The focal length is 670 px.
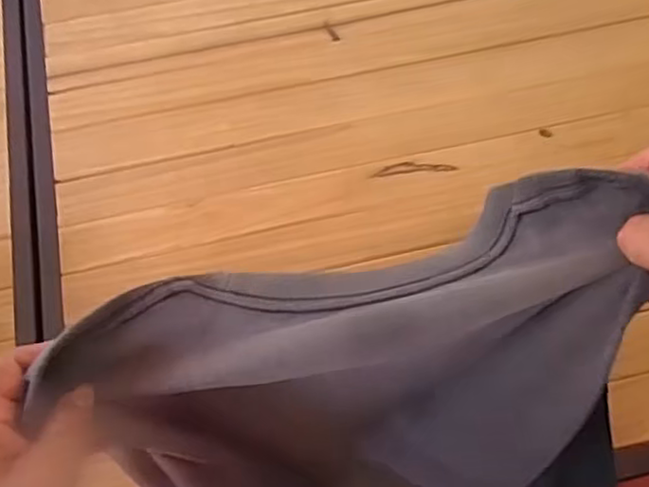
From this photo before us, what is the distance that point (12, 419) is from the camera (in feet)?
1.063

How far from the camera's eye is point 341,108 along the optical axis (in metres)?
0.663

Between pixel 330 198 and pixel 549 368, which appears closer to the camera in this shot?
pixel 549 368

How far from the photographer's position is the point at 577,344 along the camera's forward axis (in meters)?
0.381

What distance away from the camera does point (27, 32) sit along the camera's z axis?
707 millimetres

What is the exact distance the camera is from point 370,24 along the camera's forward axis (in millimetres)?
719

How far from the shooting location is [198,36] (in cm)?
71.3

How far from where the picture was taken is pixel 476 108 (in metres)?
0.662

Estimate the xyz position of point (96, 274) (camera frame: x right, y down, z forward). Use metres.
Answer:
(-0.198, 0.027, 0.568)

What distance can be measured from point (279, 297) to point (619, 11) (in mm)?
547

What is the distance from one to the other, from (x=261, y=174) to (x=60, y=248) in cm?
19.4

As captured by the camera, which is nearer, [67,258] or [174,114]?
[67,258]

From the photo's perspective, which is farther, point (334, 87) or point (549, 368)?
point (334, 87)

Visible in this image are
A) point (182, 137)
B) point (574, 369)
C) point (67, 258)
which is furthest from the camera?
point (182, 137)

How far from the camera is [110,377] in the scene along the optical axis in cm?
36.8

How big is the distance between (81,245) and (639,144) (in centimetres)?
51.5

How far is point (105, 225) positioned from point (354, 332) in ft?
1.054

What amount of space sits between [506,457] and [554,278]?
0.120 metres

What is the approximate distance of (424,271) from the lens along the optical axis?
40.1cm

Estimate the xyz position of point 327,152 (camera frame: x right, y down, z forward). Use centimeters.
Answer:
(0.2, -8.7, 64.1)

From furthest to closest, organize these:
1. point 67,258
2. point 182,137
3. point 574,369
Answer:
point 182,137 → point 67,258 → point 574,369

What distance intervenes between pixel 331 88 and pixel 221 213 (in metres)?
0.176

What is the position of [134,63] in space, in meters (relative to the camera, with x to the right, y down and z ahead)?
(-0.199, -0.188, 0.693)
